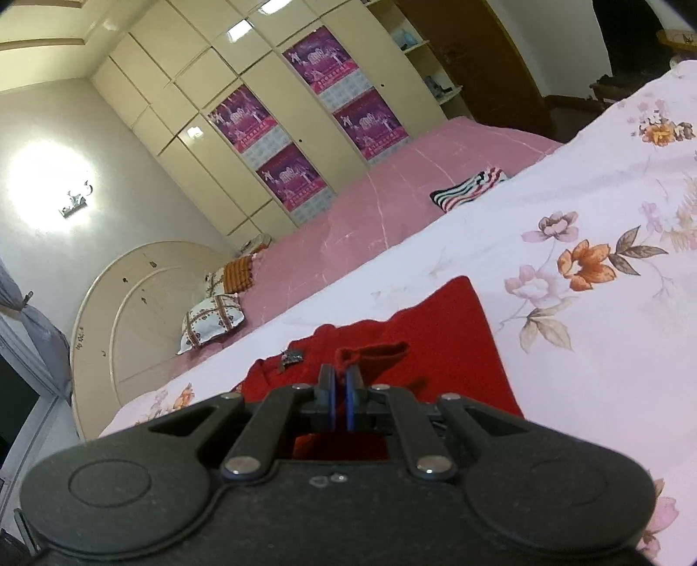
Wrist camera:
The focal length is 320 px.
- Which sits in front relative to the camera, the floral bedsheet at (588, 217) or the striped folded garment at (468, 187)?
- the floral bedsheet
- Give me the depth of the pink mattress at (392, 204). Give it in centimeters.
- Close to 116.4 centimeters.
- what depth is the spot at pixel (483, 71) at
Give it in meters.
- Roughly 2.281 meters.
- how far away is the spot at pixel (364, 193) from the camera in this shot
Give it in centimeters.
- Roughly 154.5 centimeters from the viewpoint.
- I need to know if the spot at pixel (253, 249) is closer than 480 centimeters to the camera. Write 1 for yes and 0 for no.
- 1
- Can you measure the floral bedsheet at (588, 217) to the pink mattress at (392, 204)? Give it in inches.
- I get 38.3 inches.
